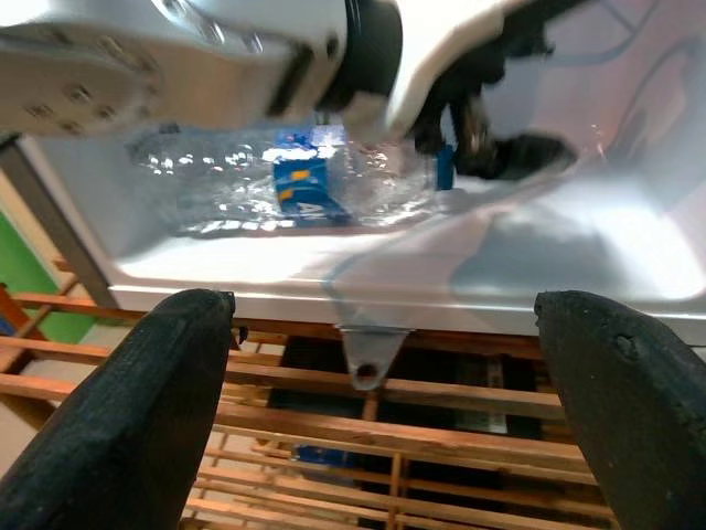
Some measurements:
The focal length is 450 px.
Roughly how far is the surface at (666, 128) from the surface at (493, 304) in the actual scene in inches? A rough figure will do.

6 inches

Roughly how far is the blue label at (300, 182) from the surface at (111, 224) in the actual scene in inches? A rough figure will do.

5 inches

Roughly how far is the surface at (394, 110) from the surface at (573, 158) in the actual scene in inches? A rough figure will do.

5 inches

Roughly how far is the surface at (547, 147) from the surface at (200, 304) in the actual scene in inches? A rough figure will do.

8 inches

